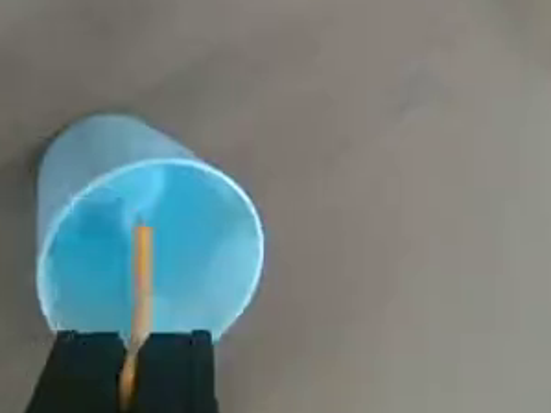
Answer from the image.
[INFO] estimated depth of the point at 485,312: 420 mm
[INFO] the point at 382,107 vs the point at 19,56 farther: the point at 382,107
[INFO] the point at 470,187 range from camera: 381 mm
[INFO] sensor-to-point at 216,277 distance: 259 mm
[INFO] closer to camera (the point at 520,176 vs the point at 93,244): the point at 93,244
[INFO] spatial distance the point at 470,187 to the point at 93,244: 198 mm
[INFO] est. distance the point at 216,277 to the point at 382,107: 130 mm
